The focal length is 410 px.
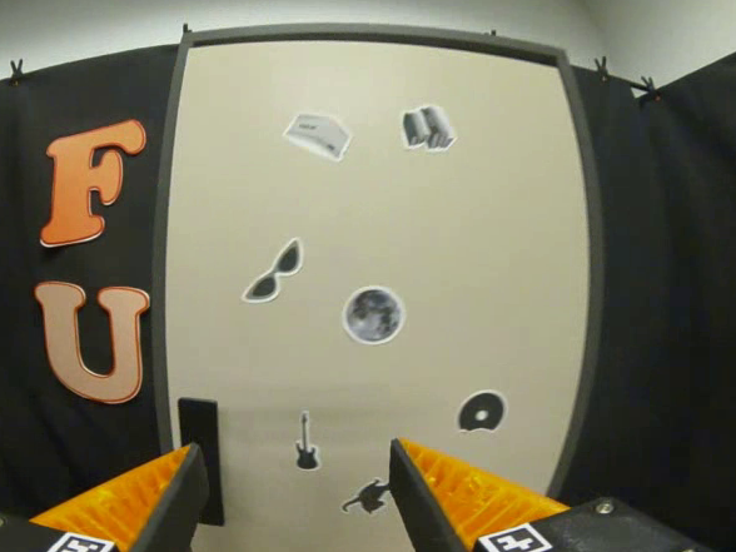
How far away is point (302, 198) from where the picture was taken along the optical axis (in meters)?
0.260

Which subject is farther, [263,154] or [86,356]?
[86,356]

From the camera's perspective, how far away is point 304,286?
26.1cm

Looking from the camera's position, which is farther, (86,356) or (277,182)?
(86,356)

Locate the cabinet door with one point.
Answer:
(377,332)

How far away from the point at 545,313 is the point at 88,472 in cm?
103.2

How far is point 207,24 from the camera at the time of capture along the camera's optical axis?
2.518 feet

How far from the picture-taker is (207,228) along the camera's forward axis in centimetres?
25.7

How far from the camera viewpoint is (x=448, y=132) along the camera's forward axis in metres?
0.272

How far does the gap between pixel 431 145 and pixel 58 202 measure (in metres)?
0.810

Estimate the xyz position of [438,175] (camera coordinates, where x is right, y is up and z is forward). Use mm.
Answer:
(51, 78, 270)

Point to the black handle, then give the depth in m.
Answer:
[203,421], 0.255 m

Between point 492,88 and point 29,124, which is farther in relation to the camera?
point 29,124

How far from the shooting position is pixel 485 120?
0.276m

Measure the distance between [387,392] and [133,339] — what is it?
634 mm

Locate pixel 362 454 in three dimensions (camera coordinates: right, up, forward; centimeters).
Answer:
(0.1, -15.0, 27.0)

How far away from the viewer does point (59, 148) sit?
0.656 metres

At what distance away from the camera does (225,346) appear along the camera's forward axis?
257 millimetres

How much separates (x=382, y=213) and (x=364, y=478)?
223mm
